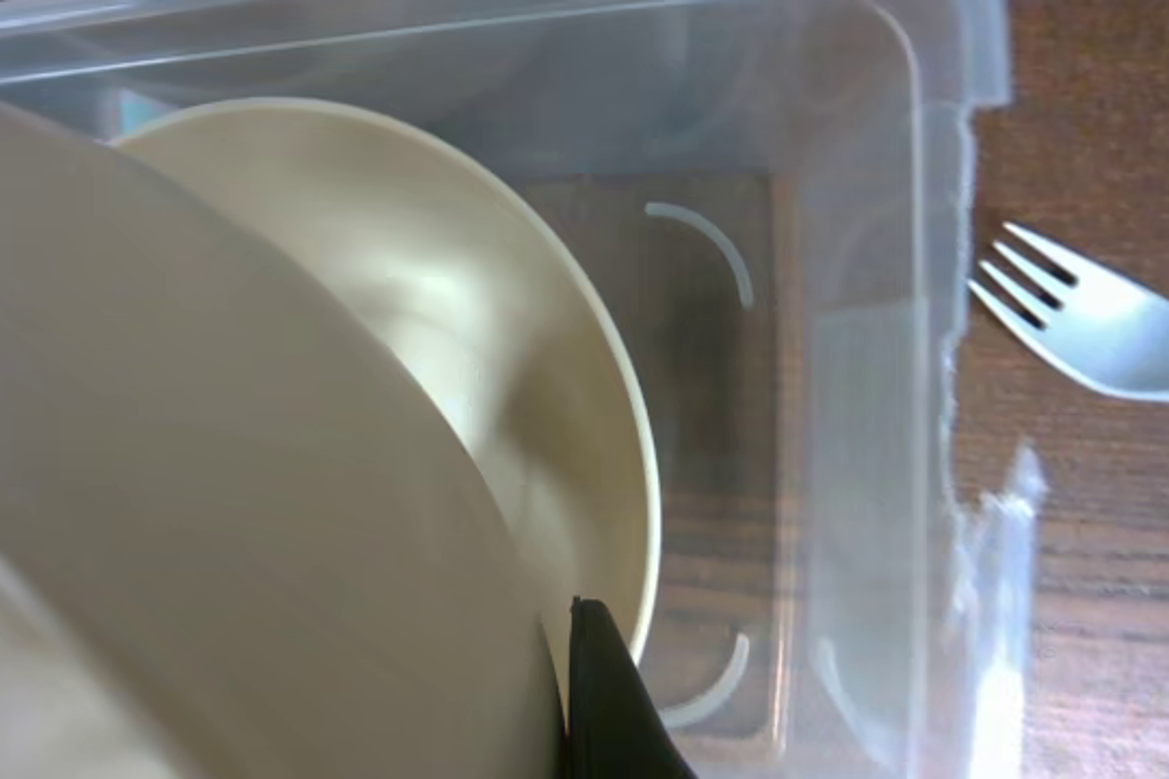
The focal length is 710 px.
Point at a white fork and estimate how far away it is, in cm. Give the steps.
Pixel: (1115, 336)
Edges: (1078, 379), (1129, 279)
Apparent size = √((1129 − 1078)² + (379 − 279)²) = 112 px
Actual size ≈ 2.6 cm
Distance from the camera = focal length × actual size ÷ apparent size = 710 × 2.6 ÷ 112 = 16.5 cm
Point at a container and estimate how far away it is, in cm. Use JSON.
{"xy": [730, 139], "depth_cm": 18.9}
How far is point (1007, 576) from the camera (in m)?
0.178
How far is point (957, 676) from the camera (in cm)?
18.2
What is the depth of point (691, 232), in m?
0.192
